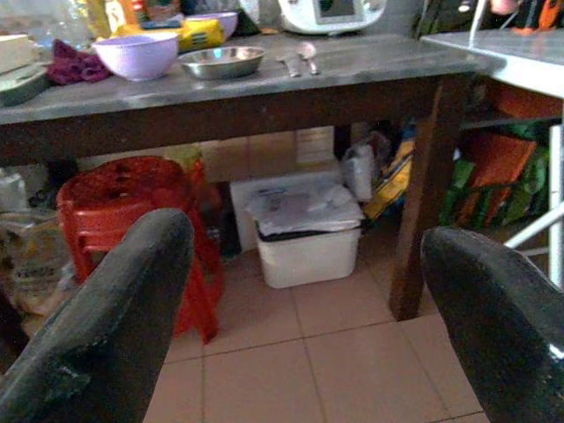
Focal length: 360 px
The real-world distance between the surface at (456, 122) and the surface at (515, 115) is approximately 52.7 centimeters.
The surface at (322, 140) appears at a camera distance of 120.1 centimeters.
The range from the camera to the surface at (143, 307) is 6.9 centimeters.
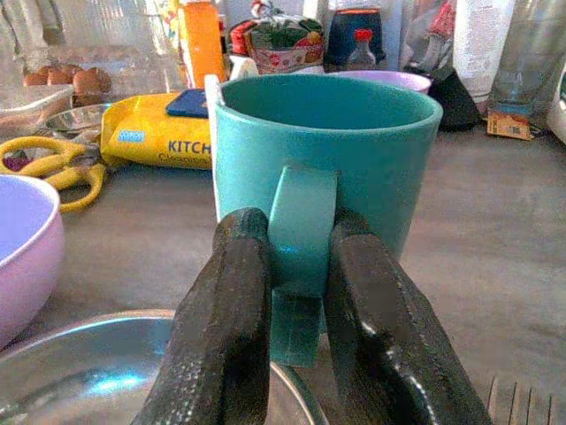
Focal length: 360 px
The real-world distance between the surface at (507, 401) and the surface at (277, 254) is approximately 13.3 centimeters.
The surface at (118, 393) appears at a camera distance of 15.0 centimeters.
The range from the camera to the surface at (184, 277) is 22.6 centimeters.
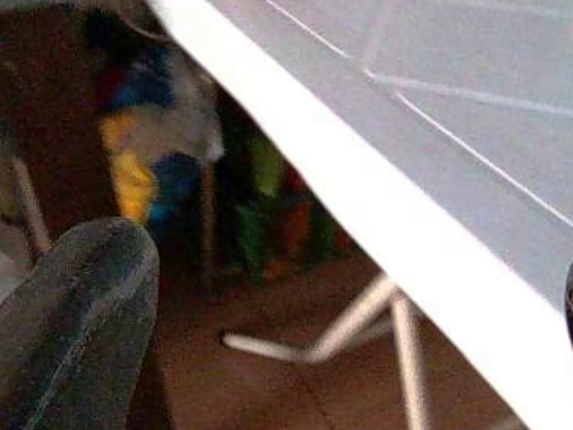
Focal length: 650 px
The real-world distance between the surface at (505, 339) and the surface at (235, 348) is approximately 91.1 centimeters.
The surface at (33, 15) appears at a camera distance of 41.2 centimeters.
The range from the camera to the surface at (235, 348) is 106.2 centimeters.
